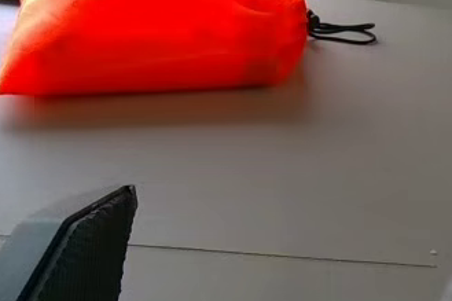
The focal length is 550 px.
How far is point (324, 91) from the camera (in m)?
0.33
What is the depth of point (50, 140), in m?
0.24
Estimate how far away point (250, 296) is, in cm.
17.1
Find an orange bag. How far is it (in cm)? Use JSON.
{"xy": [210, 19], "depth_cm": 29.0}
